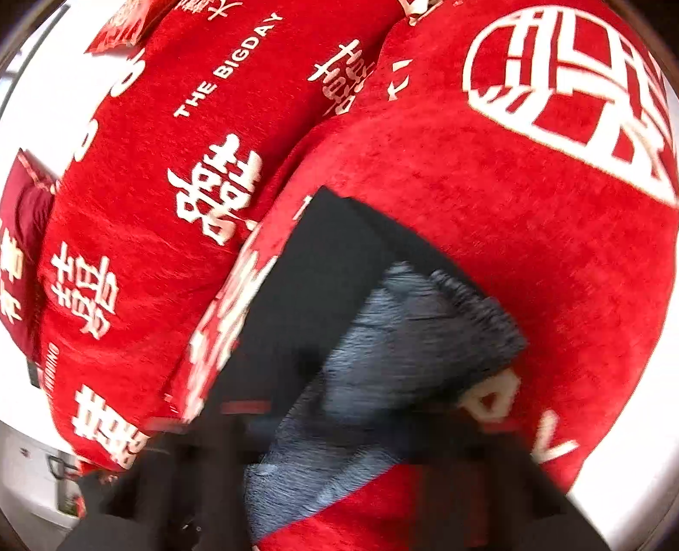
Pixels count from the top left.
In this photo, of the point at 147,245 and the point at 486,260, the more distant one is the point at 147,245.
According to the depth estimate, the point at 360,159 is 25.0 centimeters from the camera.
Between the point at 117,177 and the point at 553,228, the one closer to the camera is the point at 553,228.
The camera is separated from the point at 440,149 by 16.9 centimeters.
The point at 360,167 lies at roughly 24.2 centimeters from the camera.
